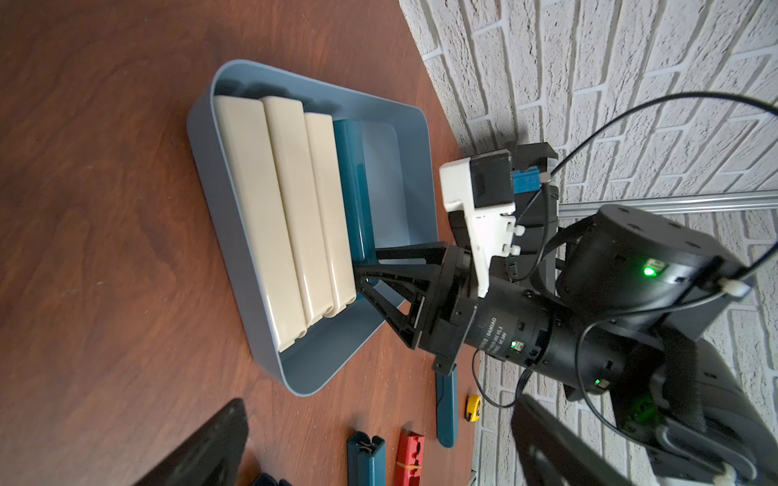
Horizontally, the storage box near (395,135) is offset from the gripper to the right.
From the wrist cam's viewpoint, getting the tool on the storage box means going up.
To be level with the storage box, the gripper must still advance 32 cm.
